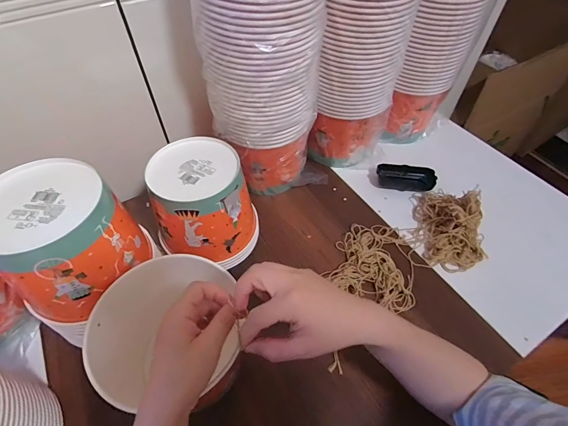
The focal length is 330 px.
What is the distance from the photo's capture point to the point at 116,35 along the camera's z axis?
54.4 centimetres

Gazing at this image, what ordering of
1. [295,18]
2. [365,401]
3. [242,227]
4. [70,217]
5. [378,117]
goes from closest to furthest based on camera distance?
[70,217] < [295,18] < [365,401] < [242,227] < [378,117]

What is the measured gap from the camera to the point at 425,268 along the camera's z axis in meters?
0.54

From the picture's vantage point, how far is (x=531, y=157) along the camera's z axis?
1.94m

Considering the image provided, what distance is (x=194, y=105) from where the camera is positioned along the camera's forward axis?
56.7 cm

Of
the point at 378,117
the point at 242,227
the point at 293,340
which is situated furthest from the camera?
the point at 378,117

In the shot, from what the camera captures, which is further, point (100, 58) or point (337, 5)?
point (100, 58)

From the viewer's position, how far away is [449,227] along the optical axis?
1.805 ft

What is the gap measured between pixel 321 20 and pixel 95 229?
1.228ft

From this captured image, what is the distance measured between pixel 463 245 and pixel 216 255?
403 mm

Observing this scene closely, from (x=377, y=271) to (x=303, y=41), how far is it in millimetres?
347

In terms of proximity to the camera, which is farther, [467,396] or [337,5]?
[337,5]

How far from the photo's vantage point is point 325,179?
654mm

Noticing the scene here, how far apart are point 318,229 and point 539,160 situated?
2.01m

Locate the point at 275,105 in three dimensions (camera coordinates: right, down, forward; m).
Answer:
(-0.011, -0.150, 0.454)

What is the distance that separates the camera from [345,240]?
56.5 centimetres

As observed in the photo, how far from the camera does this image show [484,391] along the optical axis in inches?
13.27

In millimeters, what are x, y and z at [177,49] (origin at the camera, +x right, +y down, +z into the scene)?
(-164, -252, 503)

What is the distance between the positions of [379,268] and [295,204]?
0.640ft

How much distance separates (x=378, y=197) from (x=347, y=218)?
9.0cm

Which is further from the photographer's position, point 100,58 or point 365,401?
point 100,58

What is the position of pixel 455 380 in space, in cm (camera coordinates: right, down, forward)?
(17.8, 17.4, 33.8)

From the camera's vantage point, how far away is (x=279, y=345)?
27.4 centimetres
